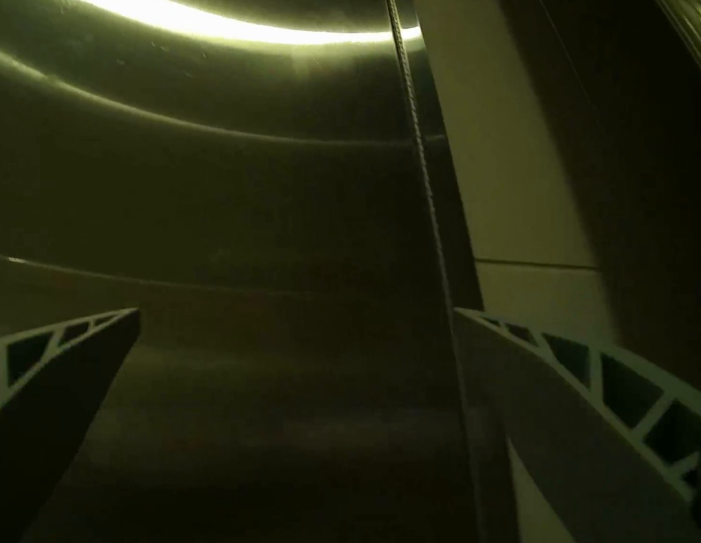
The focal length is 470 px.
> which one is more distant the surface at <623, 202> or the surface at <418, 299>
surface at <623, 202>
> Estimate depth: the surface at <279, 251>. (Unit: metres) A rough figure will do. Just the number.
0.26
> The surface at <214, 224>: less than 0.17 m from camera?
no
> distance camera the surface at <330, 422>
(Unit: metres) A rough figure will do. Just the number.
0.23
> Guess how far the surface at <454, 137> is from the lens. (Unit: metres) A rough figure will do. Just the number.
0.35
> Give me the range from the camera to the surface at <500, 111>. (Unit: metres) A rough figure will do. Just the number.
0.38
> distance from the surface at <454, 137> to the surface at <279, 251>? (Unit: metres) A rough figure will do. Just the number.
0.18
